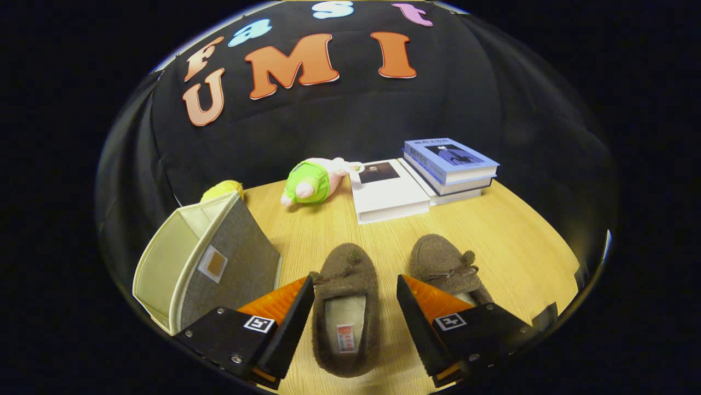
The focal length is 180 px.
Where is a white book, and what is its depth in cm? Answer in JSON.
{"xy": [390, 198], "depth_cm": 37.1}
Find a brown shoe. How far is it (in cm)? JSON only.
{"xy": [441, 266], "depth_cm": 17.4}
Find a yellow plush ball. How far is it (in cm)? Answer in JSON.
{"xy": [230, 185], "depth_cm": 47.0}
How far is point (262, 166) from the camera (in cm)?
68.9
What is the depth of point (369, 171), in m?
0.513
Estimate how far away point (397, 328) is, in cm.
16.7
